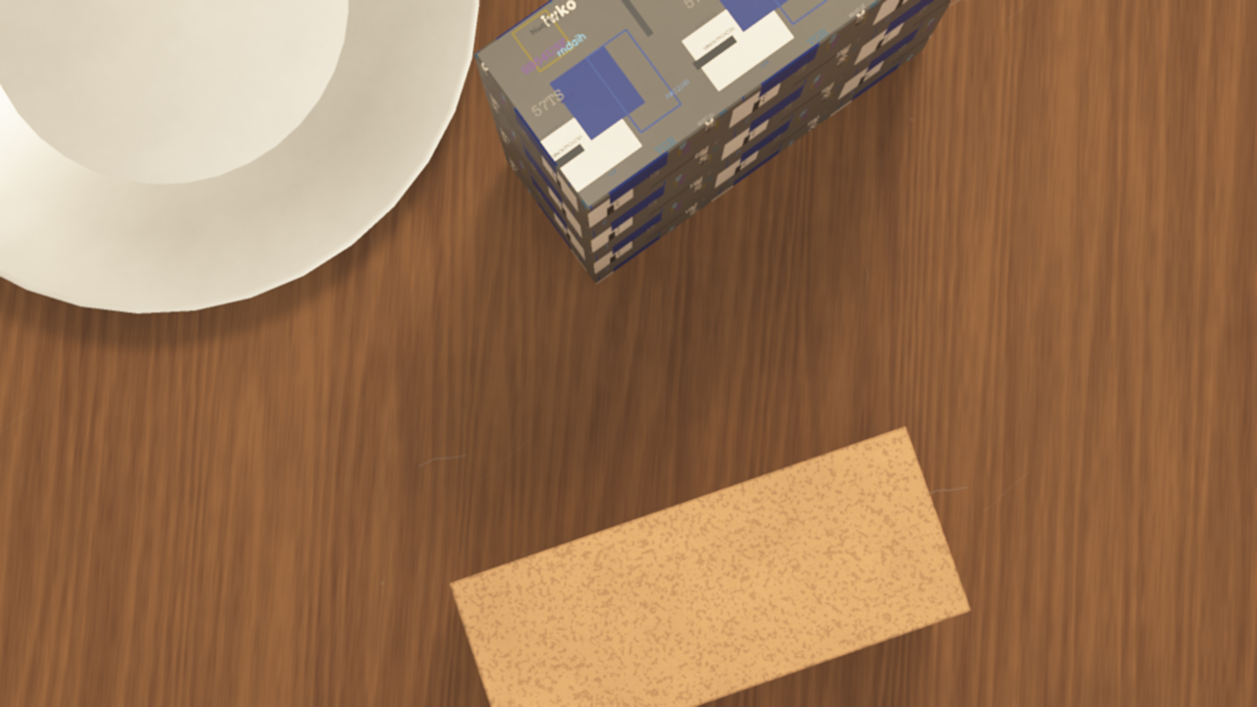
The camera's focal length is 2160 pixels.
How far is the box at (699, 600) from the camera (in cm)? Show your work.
True span: about 18.0 cm
Endpoints: (481, 676), (938, 518)
Span in pixels = sqrt((938 - 481)^2 + (676 - 518)^2) = 484 px
Distance from the camera = focal length * true span / span in pixels = 2160 * 18.0 / 484 = 80.3 cm
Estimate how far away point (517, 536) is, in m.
0.903
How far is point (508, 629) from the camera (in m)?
0.803
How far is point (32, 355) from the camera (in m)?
0.909
